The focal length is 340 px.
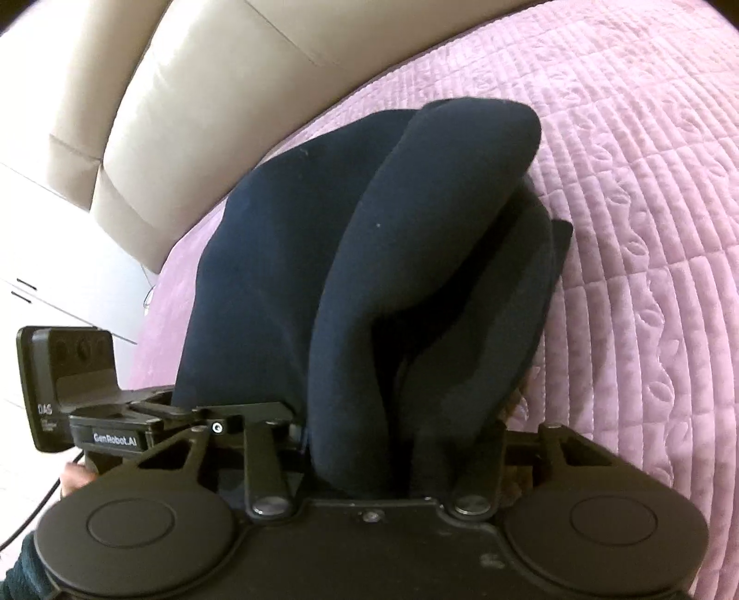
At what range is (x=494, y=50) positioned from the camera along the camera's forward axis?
294mm

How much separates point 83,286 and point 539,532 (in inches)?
69.12

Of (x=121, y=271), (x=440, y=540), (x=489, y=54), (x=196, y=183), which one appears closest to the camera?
(x=440, y=540)

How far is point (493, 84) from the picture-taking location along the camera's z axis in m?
0.272

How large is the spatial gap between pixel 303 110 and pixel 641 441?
64.9cm

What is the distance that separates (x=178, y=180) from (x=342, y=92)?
1.383 ft

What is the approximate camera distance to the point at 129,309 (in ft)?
4.358

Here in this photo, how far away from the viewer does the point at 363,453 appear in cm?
7.7

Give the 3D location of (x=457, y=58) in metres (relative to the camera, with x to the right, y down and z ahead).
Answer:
(0.106, -0.338, 0.336)

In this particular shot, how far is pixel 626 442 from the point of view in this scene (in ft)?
0.379

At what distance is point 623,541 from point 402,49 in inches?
23.21

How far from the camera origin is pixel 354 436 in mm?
77

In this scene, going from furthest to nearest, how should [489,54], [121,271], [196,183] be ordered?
[121,271] → [196,183] → [489,54]

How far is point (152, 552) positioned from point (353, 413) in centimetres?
5.3

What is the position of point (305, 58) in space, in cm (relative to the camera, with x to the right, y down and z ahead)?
(-11.6, -43.1, 43.4)

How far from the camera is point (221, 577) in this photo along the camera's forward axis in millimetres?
36

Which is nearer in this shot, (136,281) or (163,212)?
(163,212)

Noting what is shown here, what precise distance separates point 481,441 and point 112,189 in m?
0.994

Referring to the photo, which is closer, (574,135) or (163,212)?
(574,135)

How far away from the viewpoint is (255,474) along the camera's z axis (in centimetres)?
6.4

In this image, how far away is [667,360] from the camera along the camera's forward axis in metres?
0.113

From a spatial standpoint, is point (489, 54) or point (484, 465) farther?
point (489, 54)

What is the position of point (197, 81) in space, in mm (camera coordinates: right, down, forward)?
(-313, -420, 431)
